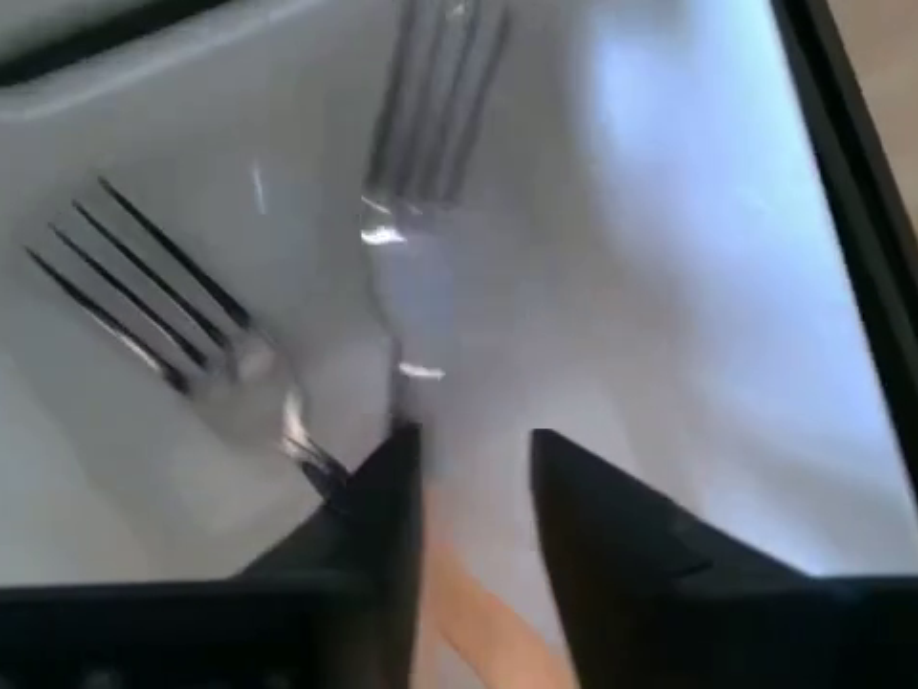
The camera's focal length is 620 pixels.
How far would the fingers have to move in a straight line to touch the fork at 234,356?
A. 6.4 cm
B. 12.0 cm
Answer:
A
